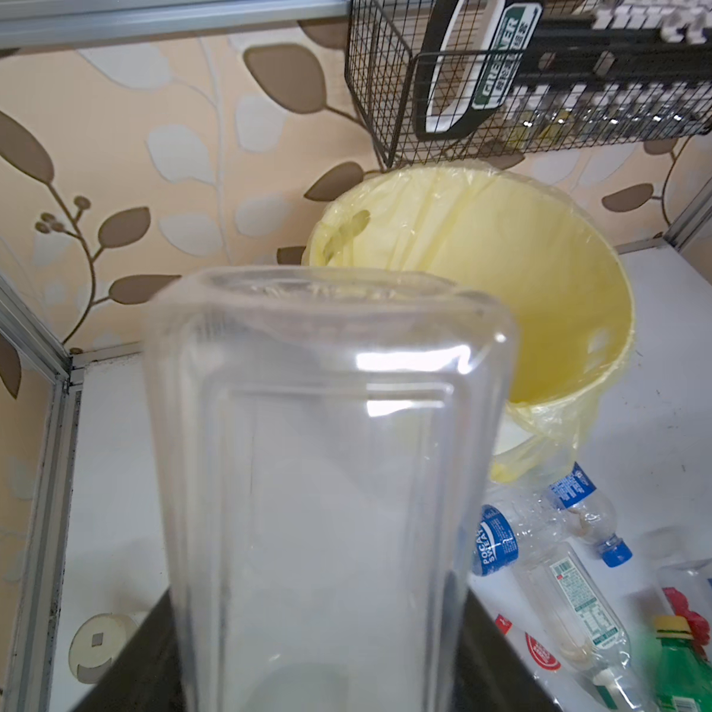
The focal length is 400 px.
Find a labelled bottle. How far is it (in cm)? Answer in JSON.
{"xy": [587, 502], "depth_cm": 45.9}
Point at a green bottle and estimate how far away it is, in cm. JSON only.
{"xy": [694, 688], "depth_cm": 37.1}
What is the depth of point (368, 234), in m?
0.435
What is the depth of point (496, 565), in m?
0.429
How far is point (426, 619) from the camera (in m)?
0.072
